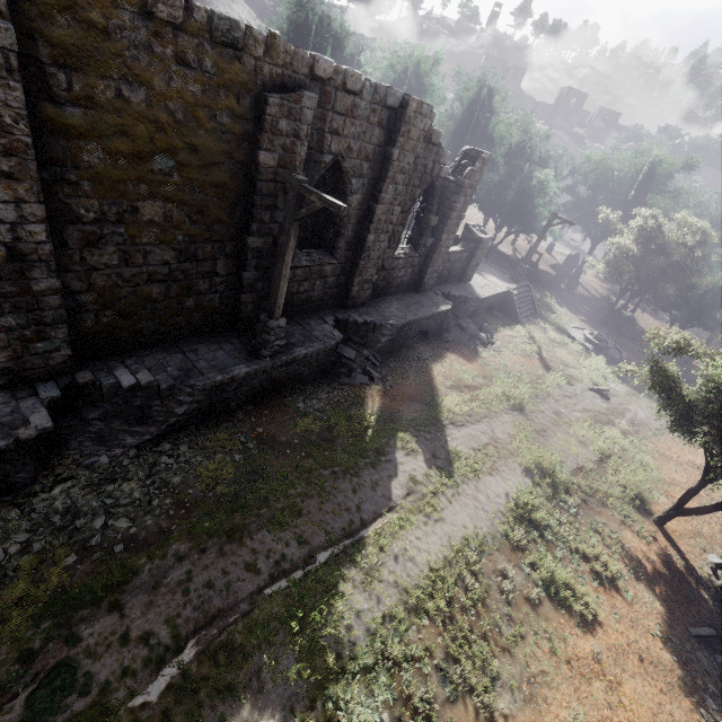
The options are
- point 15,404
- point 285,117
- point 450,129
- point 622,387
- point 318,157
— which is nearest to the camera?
point 15,404

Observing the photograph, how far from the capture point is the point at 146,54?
238 inches

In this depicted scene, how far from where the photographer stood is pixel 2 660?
4961 mm

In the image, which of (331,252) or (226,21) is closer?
(226,21)

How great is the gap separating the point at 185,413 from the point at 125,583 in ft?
11.9

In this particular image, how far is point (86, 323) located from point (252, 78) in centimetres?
622

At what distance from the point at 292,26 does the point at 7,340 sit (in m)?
41.3

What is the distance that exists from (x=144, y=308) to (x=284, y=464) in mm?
5040

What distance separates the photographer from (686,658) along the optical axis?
330 inches

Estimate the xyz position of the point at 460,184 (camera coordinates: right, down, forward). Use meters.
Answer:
(4.19, -7.41, 15.16)

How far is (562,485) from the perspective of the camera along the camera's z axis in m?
11.9

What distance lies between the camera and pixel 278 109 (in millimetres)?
7812

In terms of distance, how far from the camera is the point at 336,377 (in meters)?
12.8

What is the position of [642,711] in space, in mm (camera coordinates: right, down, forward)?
(5577, 6940, 7152)

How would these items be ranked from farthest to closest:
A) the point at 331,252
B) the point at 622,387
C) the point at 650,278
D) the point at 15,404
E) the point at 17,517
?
1. the point at 650,278
2. the point at 622,387
3. the point at 331,252
4. the point at 15,404
5. the point at 17,517

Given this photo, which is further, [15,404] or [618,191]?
[618,191]

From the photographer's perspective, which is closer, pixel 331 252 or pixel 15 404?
pixel 15 404

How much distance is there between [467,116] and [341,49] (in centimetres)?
1414

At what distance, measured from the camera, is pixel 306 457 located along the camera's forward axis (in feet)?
31.3

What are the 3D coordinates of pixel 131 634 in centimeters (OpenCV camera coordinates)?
(-356, 424, 560)

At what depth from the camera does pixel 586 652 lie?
7.75 m

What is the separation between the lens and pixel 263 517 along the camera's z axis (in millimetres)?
7773

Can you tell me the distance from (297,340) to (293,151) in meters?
5.23
